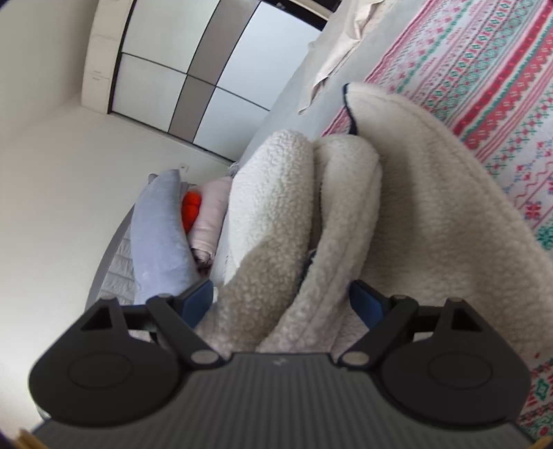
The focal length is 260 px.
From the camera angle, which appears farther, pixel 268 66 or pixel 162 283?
pixel 268 66

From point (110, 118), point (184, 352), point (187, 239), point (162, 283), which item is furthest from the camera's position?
point (110, 118)

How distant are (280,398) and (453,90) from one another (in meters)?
0.32

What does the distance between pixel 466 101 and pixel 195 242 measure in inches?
46.88

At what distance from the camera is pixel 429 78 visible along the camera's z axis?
25.9 cm

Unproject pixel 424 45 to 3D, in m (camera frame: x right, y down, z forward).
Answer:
(0.226, -0.277, 0.278)

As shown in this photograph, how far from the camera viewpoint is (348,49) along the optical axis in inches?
21.90

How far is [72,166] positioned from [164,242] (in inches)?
56.35

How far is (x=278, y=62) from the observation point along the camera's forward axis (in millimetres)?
1746

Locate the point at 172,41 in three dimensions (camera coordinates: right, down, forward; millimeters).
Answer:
(-886, -1493, 1586)

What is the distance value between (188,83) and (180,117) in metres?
0.39

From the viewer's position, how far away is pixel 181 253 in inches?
44.09

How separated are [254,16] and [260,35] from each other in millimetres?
169

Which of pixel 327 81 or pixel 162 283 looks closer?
pixel 327 81

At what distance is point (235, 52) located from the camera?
169.1 cm

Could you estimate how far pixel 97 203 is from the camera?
1.60 m

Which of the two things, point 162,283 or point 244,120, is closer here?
point 162,283

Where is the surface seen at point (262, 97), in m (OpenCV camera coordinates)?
(-0.151, -1.070, 2.003)

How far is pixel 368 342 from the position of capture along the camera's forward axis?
6.5 centimetres

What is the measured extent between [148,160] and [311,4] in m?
1.95

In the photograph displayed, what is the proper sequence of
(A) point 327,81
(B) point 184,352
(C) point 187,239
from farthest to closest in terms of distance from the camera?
(C) point 187,239 > (A) point 327,81 > (B) point 184,352

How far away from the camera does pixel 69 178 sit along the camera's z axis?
154.8 cm

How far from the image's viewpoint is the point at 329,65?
609 mm
